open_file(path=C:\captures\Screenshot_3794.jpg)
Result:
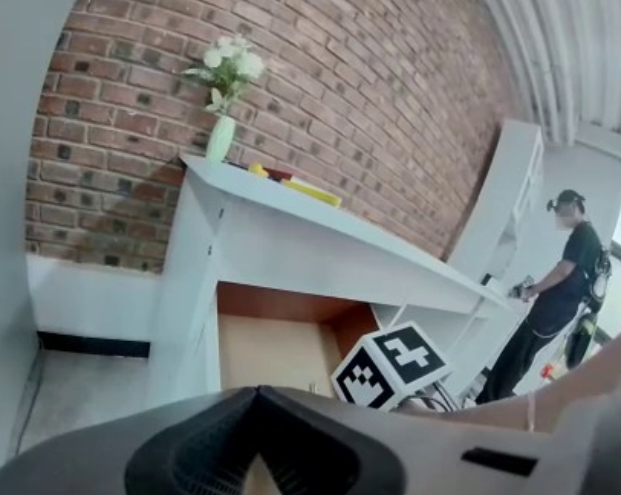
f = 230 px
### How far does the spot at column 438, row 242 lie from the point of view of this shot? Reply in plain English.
1.556 m or so.

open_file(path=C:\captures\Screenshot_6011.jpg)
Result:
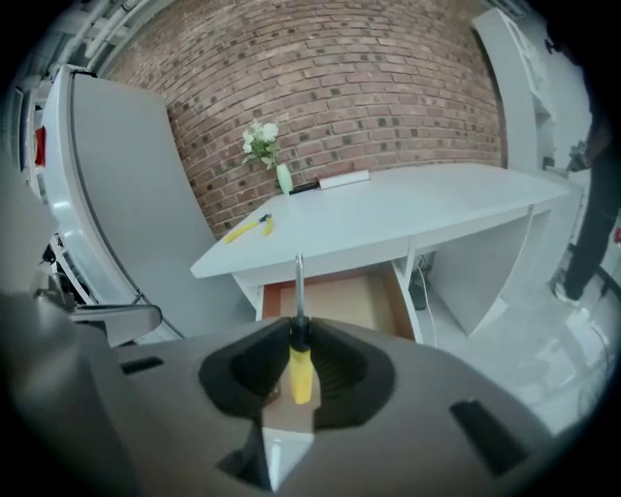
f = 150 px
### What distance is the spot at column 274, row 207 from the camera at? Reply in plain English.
That's 0.400 m.

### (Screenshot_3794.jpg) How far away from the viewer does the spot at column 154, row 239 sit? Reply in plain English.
About 0.589 m.

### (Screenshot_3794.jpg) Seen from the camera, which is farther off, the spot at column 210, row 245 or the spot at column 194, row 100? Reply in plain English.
Looks like the spot at column 194, row 100.

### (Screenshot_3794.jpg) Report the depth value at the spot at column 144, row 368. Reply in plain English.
I'd estimate 0.613 m.

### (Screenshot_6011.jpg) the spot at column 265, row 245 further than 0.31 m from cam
no

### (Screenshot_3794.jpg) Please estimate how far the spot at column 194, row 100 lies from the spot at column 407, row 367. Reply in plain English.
Just about 0.713 m.

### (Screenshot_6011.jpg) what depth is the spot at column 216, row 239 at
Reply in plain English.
I'd say 0.803 m.

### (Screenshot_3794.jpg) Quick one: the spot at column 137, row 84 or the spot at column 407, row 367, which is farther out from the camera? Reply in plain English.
The spot at column 137, row 84 is further away.

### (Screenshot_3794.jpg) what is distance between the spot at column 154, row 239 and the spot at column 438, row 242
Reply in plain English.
It's about 1.648 m.

